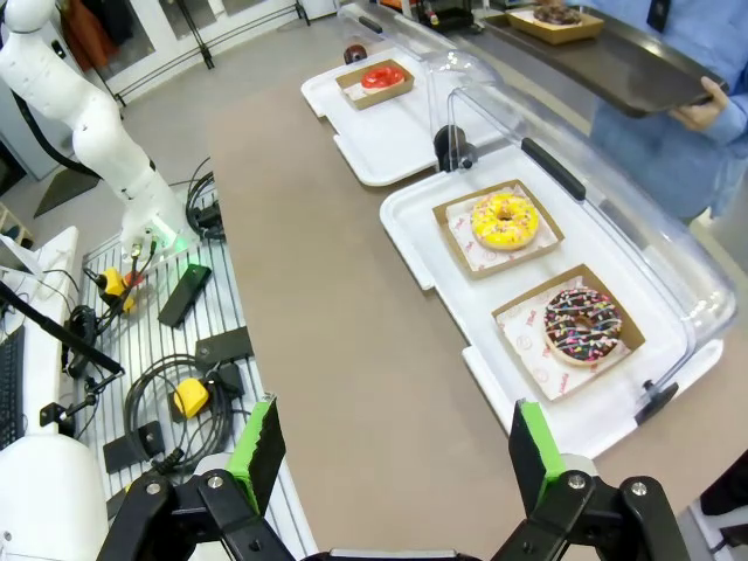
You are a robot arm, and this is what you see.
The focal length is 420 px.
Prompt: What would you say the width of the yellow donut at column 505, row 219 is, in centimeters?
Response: 9.2 centimeters

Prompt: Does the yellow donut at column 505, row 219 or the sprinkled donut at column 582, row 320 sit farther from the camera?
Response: the yellow donut

